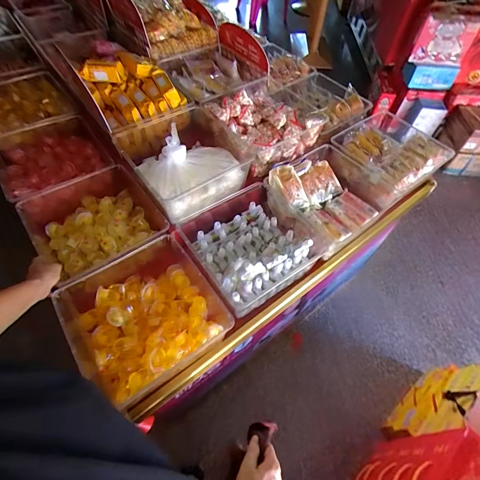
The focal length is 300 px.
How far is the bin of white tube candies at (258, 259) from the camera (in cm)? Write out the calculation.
Edges: (218, 204), (282, 290)
Actual size ≈ 29.9 cm
Size in pixels = √((282 − 218)² + (290 − 204)²) = 107 px
Distance = focal length × actual size / size in pixels = 300 × 29.9 / 107 = 83.8 cm
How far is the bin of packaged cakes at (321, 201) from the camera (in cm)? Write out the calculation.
Edges: (276, 165), (336, 252)
Actual size ≈ 33.3 cm
Size in pixels = √((336 − 276)² + (252 − 165)²) = 106 px
Distance = focal length × actual size / size in pixels = 300 × 33.3 / 106 = 94.2 cm
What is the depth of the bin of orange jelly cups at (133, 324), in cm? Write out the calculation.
Edges: (76, 363), (202, 273)
Actual size ≈ 38.7 cm
Size in pixels = √((202 − 76)² + (363 − 273)²) = 155 px
Distance = focal length × actual size / size in pixels = 300 × 38.7 / 155 = 74.9 cm
